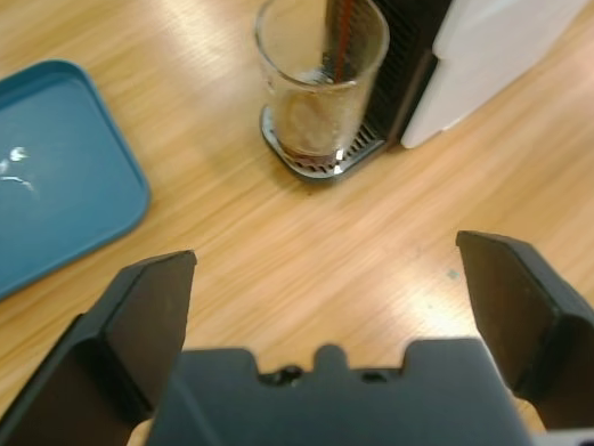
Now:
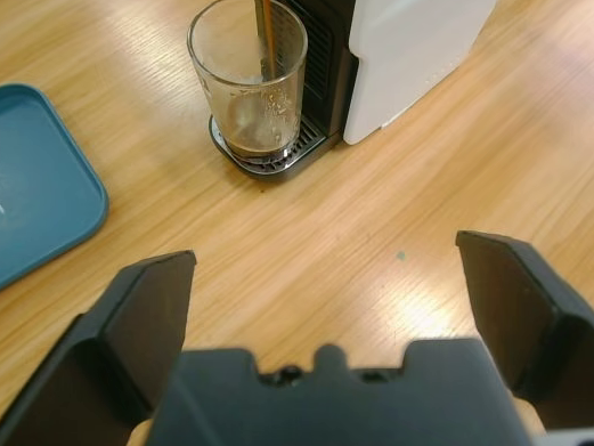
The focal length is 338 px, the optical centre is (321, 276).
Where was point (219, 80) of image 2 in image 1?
[286, 78]
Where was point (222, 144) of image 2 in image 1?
[273, 141]
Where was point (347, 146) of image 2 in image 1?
[403, 150]
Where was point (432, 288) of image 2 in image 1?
hidden
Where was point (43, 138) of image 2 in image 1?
[85, 121]
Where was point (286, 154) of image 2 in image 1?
[340, 157]
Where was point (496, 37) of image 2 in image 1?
[573, 37]
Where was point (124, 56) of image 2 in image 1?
[172, 35]
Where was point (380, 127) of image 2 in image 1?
[441, 130]
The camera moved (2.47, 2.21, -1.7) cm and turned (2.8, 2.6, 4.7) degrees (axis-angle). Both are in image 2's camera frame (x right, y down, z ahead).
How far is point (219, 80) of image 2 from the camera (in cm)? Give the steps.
Match in image 1: (286, 78)
Lens distortion: small
With the camera's turn undone = (286, 78) rotated by (-2.8, -2.6, -4.7) degrees = (256, 102)
Shift in x = 256 − 219 = 37 px
Pixels from centre = 256 − 321 = -65 px
Depth = (focal length × move right − pixels from centre × move ahead) / shift = (338 × 2.47 − (-65) × (-1.7)) / 37 = (834.86 − 110.5) / 37 = 724.36 / 37 = 19.6 cm
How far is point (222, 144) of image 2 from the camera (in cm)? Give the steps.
Match in image 1: (273, 141)
Lens distortion: small
With the camera's turn undone = (273, 141) rotated by (-2.8, -2.6, -4.7) degrees = (248, 164)
Shift in x = 248 − 222 = 26 px
Pixels from centre = 248 − 321 = -73 px
Depth = (focal length × move right − pixels from centre × move ahead) / shift = (338 × 2.47 − (-73) × (-1.7)) / 26 = (834.86 − 124.1) / 26 = 710.76 / 26 = 27.3 cm
